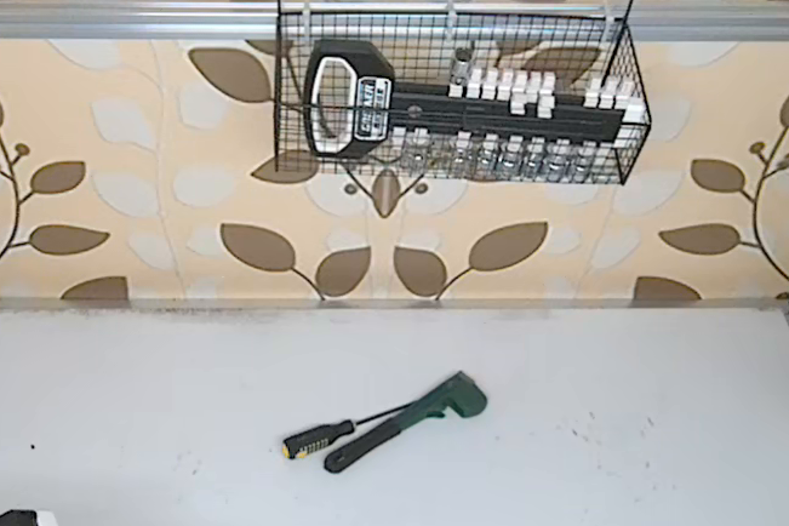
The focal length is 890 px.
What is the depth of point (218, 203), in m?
1.129
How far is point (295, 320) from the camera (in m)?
1.217
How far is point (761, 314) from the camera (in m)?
1.218
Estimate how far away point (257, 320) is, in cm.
121.7
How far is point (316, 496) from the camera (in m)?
1.036
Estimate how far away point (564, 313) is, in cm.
122.3
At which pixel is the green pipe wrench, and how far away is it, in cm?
(461, 395), 110.9 cm
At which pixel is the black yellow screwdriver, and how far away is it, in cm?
(295, 447), 105.1 cm
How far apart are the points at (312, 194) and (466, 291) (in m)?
0.266
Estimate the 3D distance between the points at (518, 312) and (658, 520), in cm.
34.2
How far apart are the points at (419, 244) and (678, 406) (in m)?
0.389
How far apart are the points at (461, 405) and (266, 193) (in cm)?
36.0
